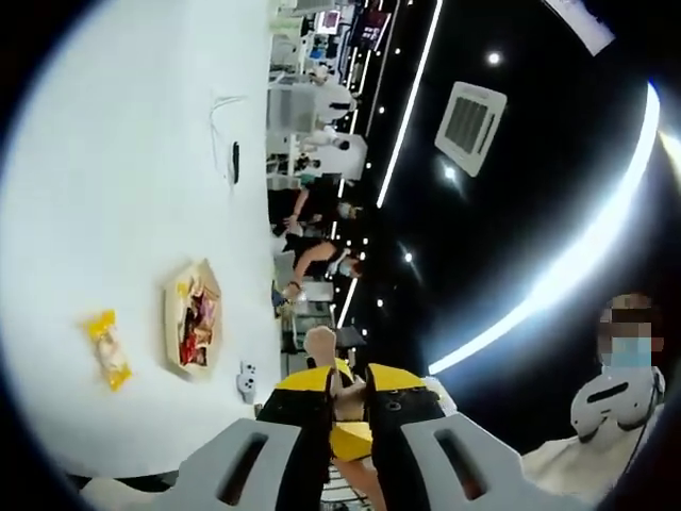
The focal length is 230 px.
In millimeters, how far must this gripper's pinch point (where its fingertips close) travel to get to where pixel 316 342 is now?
15

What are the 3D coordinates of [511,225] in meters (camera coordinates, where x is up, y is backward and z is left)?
(0.350, -1.747, -1.614)

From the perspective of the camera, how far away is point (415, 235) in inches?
141.02

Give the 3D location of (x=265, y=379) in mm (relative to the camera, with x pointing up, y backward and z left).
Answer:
(-630, -1035, 425)

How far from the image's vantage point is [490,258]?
6.795 ft

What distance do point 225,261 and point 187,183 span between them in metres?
0.274

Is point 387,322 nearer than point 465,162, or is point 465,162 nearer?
point 465,162

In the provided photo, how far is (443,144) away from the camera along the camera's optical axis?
2.236m

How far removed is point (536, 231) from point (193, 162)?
227.6 centimetres

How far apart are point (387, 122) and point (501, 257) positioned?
3.969 metres

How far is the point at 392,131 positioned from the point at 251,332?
4.733m

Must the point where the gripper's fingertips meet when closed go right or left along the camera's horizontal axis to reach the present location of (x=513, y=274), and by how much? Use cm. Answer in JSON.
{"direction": "right", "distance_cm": 164.4}

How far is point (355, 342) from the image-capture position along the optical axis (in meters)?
2.171

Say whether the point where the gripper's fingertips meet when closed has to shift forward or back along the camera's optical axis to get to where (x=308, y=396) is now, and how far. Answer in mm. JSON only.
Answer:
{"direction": "back", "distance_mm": 47}

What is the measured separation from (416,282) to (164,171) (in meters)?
3.715

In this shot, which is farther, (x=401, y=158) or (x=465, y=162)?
(x=401, y=158)

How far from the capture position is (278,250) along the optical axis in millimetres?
1648

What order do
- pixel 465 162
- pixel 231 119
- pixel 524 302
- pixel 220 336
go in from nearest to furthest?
pixel 220 336 → pixel 231 119 → pixel 524 302 → pixel 465 162

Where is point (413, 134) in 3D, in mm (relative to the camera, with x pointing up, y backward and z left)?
(2143, -3281, -1154)

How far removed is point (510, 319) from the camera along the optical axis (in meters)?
1.511

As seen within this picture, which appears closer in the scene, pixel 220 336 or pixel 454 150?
pixel 220 336

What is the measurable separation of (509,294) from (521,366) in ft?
2.657

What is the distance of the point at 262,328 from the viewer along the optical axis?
107.4 centimetres

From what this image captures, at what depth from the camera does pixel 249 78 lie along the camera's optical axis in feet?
1.545

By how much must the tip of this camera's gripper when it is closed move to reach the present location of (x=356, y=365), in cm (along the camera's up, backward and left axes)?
(-259.7, -518.5, -30.0)

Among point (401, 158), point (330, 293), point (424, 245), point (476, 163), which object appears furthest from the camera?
point (330, 293)

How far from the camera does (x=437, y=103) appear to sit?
249.4 cm
